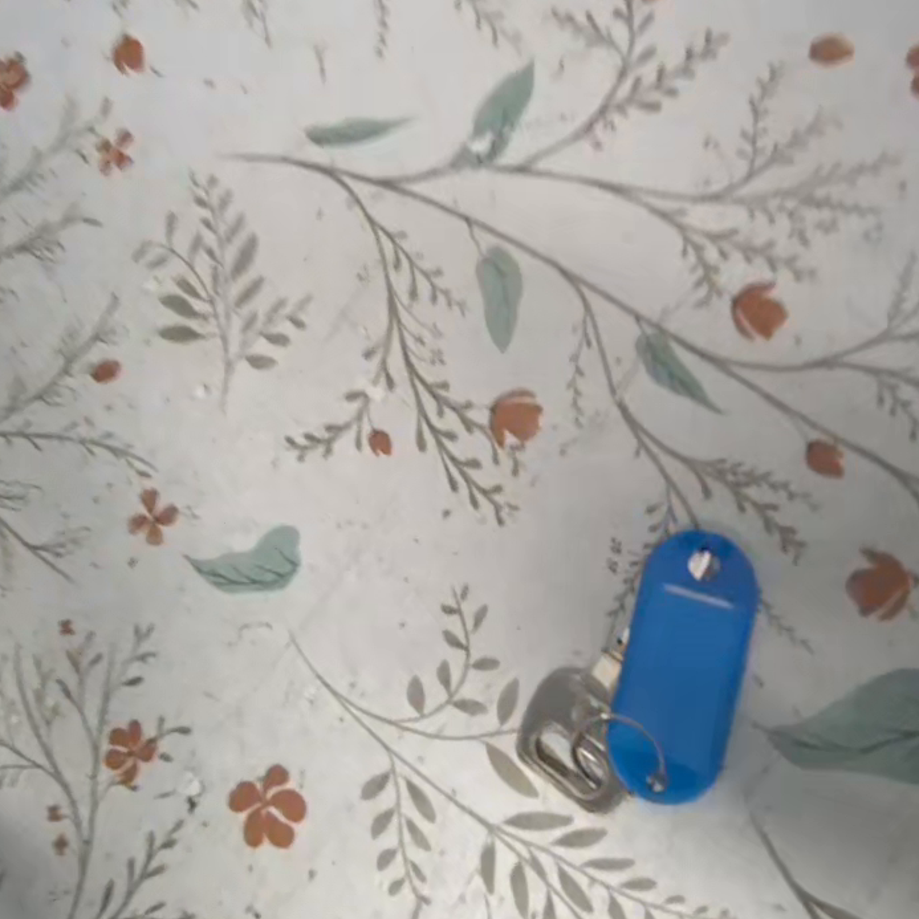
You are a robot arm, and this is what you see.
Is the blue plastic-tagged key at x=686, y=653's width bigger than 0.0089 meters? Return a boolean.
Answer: True
